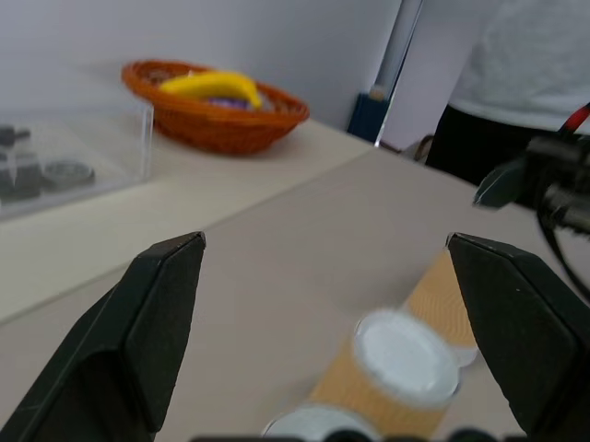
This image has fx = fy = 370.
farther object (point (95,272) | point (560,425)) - point (95,272)
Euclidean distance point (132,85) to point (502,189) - 46 cm
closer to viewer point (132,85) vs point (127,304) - point (127,304)
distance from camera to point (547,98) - 84 cm
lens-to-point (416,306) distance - 30 cm
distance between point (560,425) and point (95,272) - 31 cm
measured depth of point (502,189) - 23 cm
